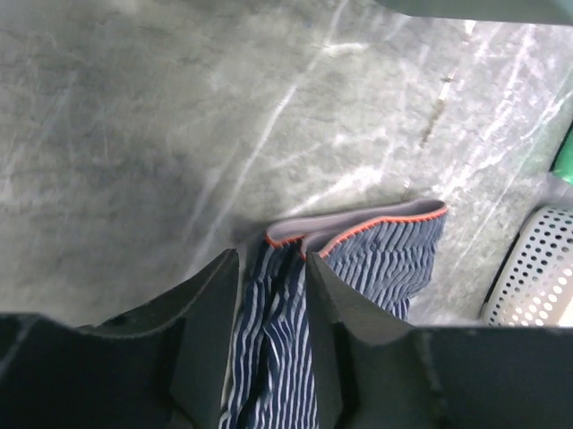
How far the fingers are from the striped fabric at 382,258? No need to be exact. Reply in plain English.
Straight-line range from the fingertips to the striped fabric at 382,258: 5 in.

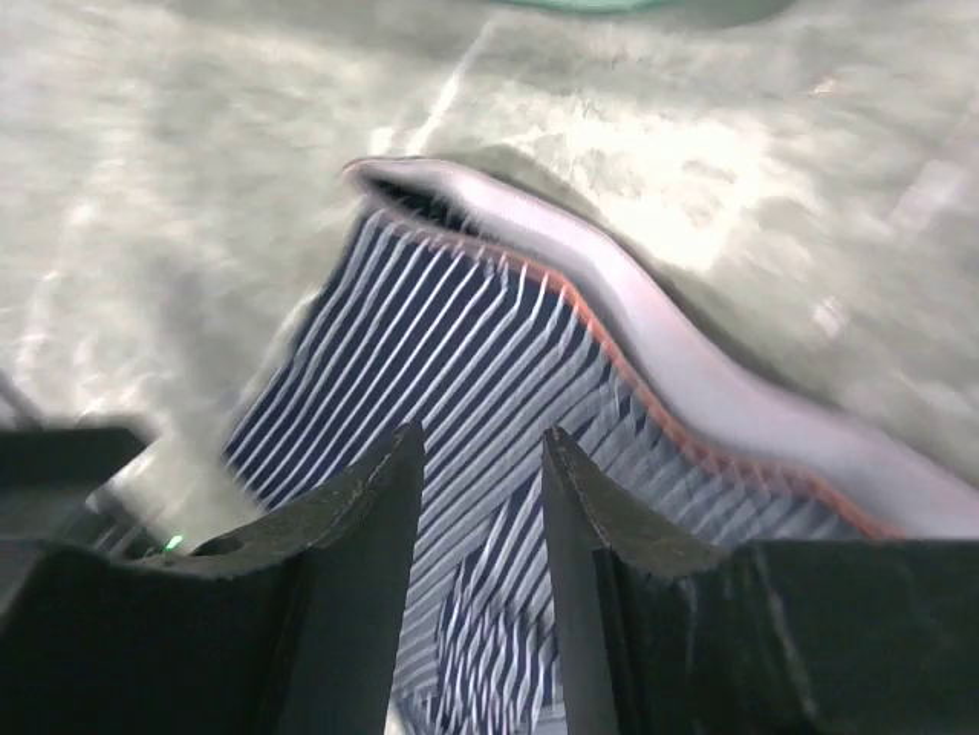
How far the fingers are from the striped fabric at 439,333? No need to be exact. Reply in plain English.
Straight-line range from the fingertips to the striped fabric: 3 in.

